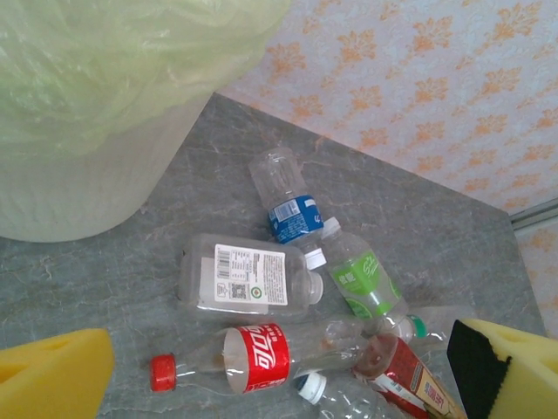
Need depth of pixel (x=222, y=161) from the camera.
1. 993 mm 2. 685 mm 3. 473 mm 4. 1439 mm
3. 473 mm
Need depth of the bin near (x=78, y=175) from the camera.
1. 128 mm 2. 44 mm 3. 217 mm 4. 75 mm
3. 217 mm
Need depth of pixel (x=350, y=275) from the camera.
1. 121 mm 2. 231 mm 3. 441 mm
3. 441 mm
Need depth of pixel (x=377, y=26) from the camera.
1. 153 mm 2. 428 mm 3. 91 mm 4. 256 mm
2. 428 mm
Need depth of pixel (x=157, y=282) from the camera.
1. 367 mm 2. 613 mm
1. 367 mm
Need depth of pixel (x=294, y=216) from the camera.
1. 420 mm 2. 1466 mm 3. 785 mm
1. 420 mm
